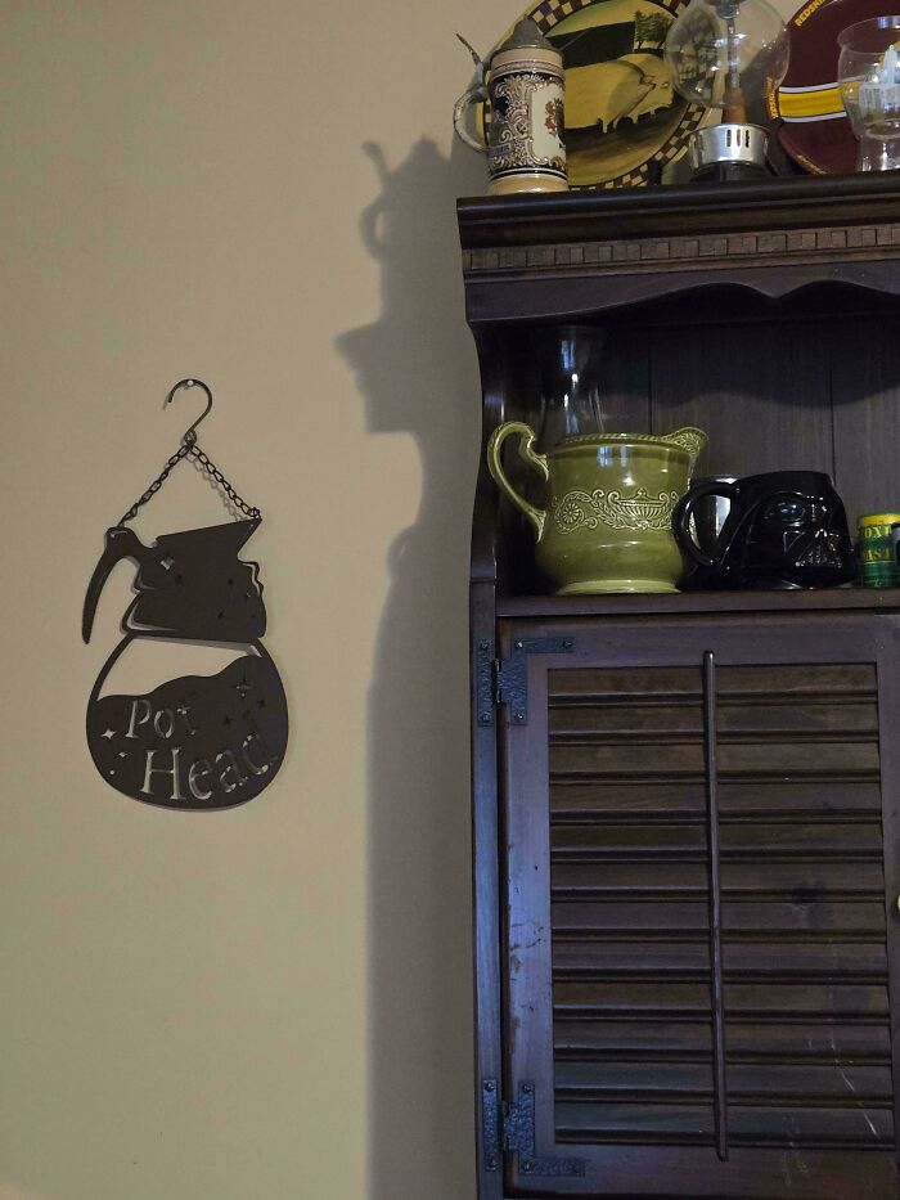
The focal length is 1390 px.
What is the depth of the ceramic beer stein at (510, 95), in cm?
151.7
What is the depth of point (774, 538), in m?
1.473
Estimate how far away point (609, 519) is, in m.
1.489
